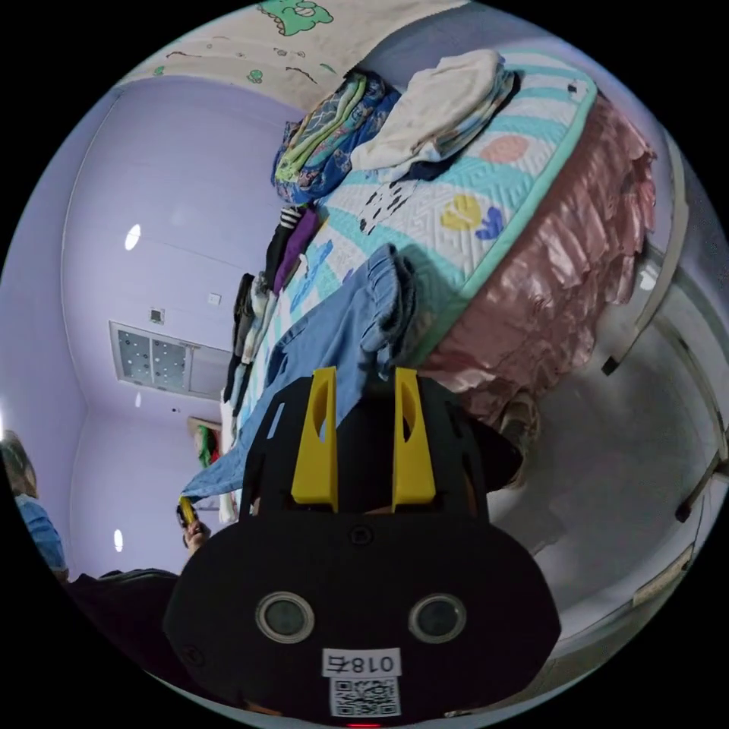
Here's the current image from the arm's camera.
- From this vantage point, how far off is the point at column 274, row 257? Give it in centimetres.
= 64.0
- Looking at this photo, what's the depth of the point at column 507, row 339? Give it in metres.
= 0.248
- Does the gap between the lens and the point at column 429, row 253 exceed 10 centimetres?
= yes
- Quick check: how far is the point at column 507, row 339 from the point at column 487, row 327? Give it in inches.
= 1.9
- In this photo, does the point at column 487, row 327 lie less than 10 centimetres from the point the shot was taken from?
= no
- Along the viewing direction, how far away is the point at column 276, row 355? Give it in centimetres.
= 42.6
